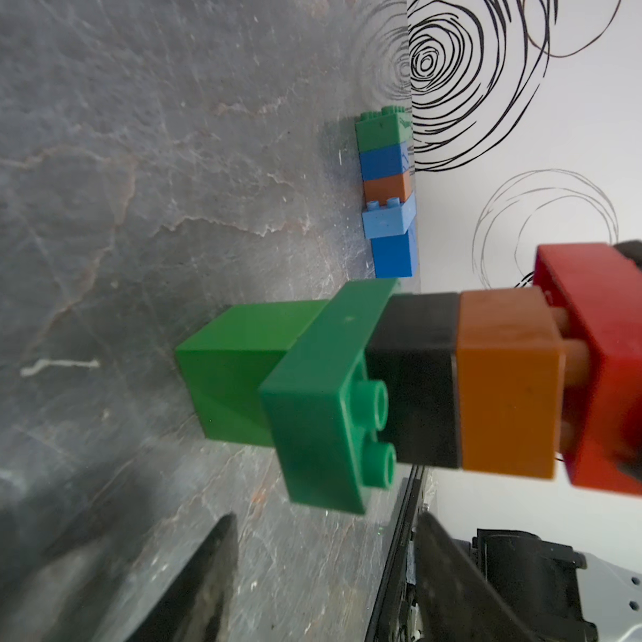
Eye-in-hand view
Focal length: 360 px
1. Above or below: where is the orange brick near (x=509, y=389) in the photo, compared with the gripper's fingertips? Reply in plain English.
The orange brick near (x=509, y=389) appears above the gripper's fingertips in the photo.
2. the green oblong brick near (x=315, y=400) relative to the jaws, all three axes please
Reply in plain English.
Looks like 0.2 centimetres to the left, 4.3 centimetres up and 0.5 centimetres back.
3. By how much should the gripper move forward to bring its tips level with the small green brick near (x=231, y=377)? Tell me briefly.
2.2 centimetres in the pointing direction.
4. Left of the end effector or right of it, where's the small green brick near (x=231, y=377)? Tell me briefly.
My answer: left.
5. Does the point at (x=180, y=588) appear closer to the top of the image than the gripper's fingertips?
No.
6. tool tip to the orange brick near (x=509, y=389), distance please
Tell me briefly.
It measures 5.8 centimetres.
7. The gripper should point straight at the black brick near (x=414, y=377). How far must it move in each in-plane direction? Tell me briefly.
Move 2.0 centimetres to the right and 4.3 centimetres up.
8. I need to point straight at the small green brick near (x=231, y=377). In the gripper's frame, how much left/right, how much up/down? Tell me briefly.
Shift 2.6 centimetres to the left and 3.0 centimetres up.
